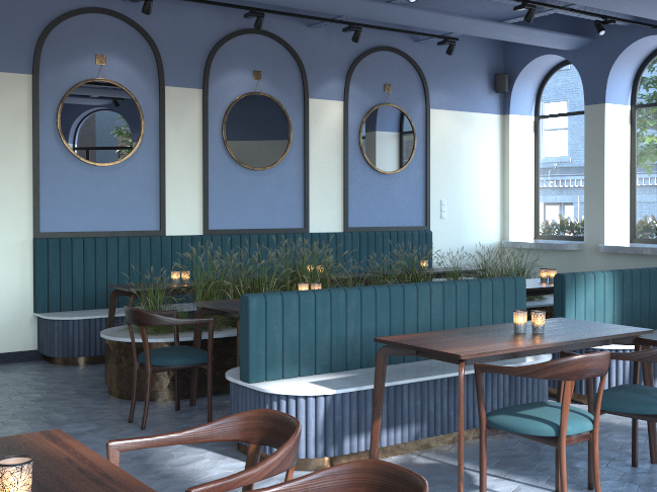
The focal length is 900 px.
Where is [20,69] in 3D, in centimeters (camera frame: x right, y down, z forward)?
(-285, -164, 853)

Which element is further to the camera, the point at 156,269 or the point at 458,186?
the point at 458,186

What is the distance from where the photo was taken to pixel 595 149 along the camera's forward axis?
34.7 ft

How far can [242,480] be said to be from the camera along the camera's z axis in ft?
8.14

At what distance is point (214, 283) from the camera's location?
7.53m

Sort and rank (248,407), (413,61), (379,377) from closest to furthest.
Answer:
(379,377) → (248,407) → (413,61)

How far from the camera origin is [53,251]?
8.67m

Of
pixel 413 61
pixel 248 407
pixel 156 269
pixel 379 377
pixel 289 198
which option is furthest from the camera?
pixel 413 61

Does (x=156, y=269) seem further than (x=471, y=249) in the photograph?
No

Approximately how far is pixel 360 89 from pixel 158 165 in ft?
8.86

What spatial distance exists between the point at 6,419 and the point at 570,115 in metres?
8.02

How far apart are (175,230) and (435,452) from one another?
4879mm

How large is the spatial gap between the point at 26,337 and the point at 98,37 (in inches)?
116

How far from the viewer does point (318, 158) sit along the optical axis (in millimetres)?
10325

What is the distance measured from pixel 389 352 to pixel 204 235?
16.8 ft

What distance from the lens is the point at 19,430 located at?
19.6ft

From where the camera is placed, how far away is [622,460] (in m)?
5.04

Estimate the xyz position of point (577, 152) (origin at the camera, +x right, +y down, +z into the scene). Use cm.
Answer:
(324, -122, 1147)

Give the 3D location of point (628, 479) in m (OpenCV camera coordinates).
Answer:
(1.59, 1.24, 4.68)

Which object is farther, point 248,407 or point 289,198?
point 289,198

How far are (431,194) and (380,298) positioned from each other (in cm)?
584

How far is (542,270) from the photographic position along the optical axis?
8.15m

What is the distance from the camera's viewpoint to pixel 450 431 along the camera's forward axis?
5.39 metres
